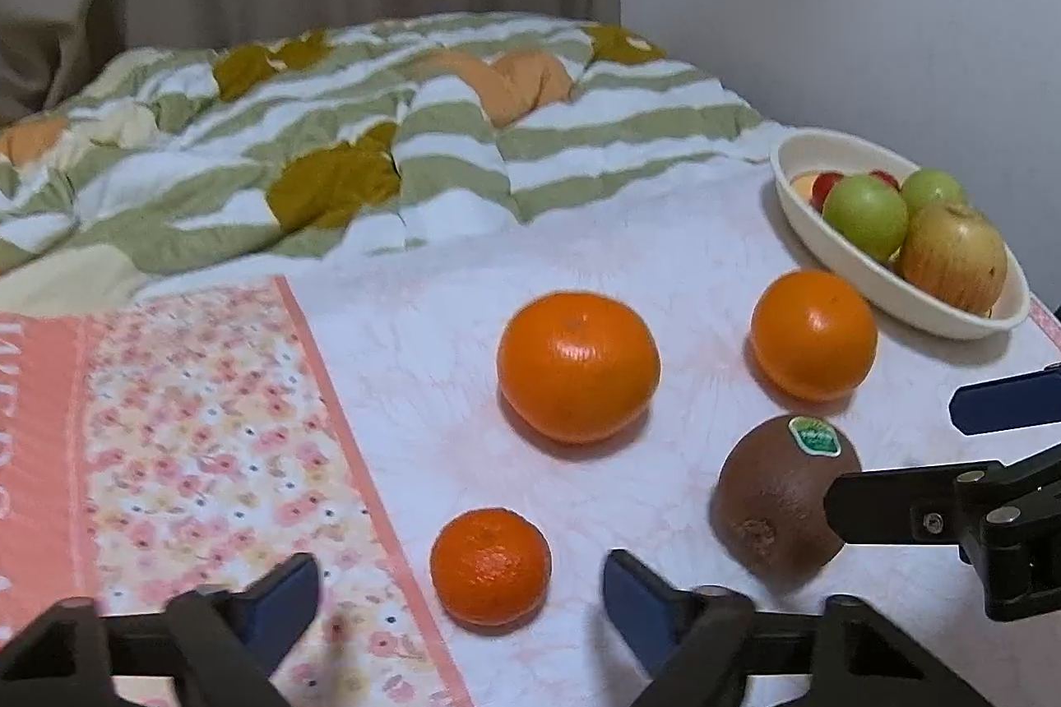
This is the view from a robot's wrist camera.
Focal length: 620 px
To get to the kiwi in this view, which way must the small mandarin slide, left or right?
right
If the robot picked up the kiwi, would it need to carry it left or right to reach the pink floral cloth at (165,476)?
left
Is a gripper opening of 2.5 cm too small to fit around the small mandarin?
yep
